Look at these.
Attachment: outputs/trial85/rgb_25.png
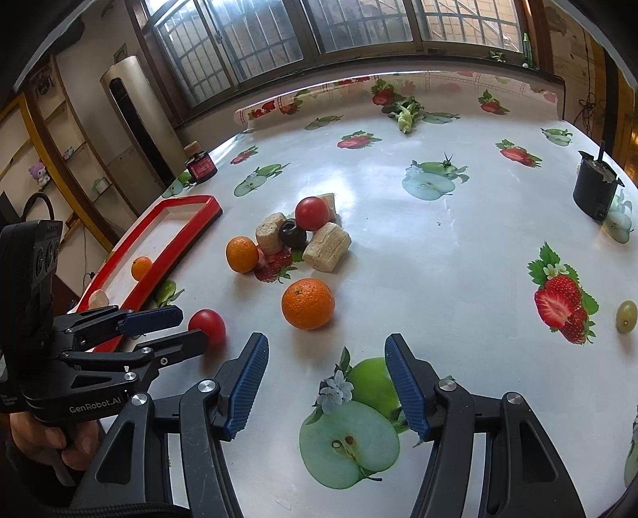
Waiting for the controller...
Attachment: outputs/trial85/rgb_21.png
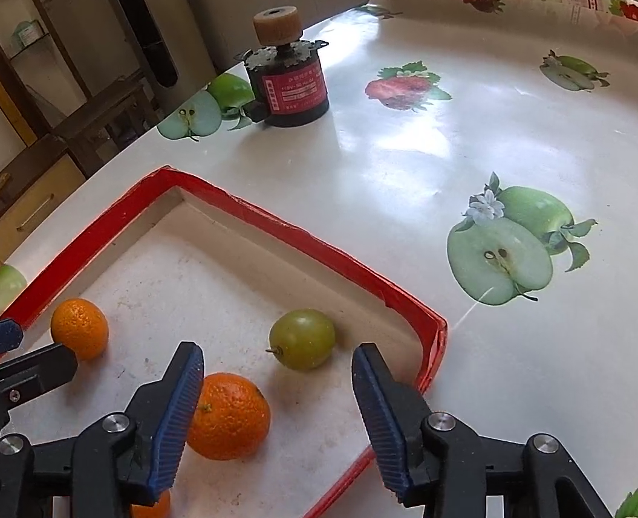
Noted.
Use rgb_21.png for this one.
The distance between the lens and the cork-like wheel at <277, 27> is 221 mm.
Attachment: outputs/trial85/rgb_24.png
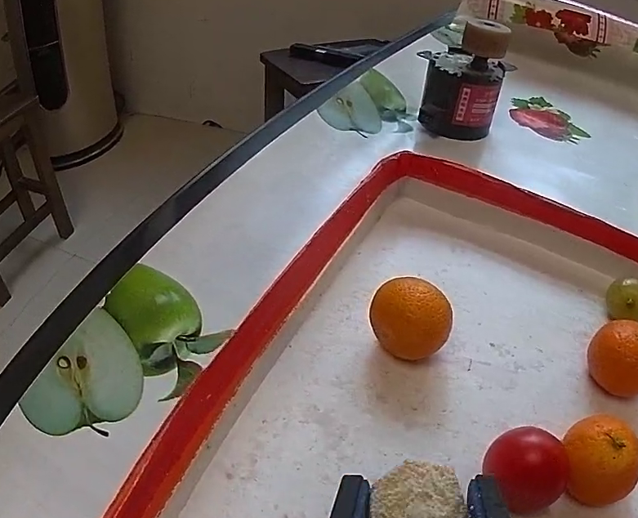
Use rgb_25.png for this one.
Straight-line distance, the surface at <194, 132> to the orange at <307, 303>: 2239 mm.
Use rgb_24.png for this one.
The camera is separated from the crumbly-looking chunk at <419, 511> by 101 mm.
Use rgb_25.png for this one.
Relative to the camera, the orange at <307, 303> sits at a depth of 156 mm.
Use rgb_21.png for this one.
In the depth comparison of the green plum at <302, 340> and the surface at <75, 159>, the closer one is the green plum at <302, 340>.
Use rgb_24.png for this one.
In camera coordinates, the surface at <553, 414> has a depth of 190 mm.
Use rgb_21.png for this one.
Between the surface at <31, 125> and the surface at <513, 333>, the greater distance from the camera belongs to the surface at <31, 125>.
